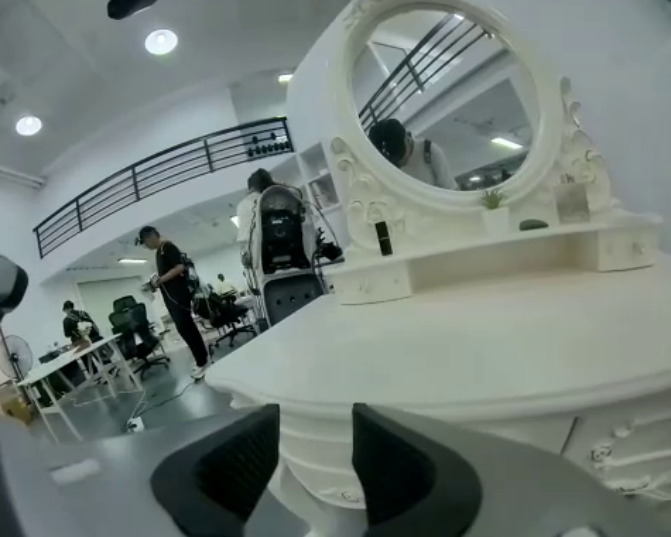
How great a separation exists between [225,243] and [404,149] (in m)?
4.787

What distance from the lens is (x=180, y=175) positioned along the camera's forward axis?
3218 mm

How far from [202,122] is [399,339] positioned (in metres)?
4.942

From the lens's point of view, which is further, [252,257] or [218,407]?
[218,407]

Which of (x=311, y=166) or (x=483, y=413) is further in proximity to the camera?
(x=311, y=166)

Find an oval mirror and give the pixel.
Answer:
[441, 92]

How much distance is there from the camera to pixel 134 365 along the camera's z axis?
2235mm

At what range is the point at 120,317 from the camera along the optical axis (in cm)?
192.3

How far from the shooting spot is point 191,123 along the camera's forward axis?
10.515 ft

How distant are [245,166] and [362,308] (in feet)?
12.947

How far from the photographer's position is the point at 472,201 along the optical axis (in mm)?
420

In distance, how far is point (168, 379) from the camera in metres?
1.945

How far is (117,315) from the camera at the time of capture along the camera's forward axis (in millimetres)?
1912

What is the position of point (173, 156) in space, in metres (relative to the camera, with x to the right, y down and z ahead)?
(-2.947, -2.221, 3.158)

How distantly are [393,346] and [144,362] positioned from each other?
373.4 cm

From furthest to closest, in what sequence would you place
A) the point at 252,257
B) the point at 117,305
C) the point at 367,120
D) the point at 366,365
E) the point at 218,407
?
the point at 117,305, the point at 218,407, the point at 252,257, the point at 367,120, the point at 366,365

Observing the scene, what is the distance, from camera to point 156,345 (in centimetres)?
230.7

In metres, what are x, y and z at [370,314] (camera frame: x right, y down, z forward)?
(0.069, 0.087, 0.401)
